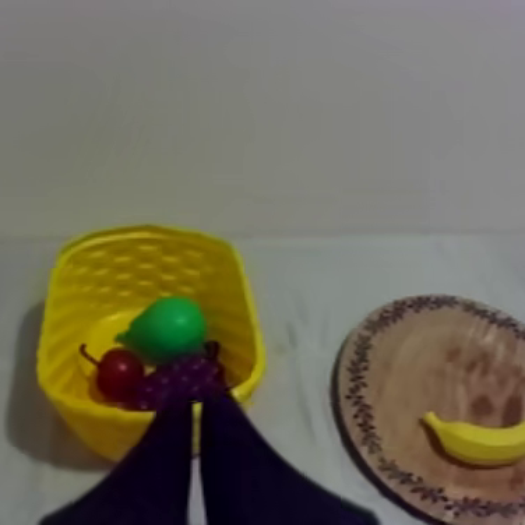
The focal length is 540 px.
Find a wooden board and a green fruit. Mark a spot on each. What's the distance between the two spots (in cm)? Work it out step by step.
Wooden board: pixel (440, 353), depth ≈ 56.5 cm
Green fruit: pixel (166, 334), depth ≈ 53.3 cm
Gap in the image plane ≈ 31.3 cm
Depth gap = 56.5 - 53.3 = 3.2 cm
Straight-line distance = sqrt(gap in the image plane^2 + depth gap^2) = sqrt(31.3^2 + 3.2^2) = 31.5 cm
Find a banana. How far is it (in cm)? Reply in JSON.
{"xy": [479, 446], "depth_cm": 44.9}
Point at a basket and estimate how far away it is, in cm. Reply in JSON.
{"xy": [123, 267], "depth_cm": 58.7}
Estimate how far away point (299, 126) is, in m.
0.664
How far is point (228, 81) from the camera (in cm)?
62.7
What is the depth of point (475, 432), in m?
0.461
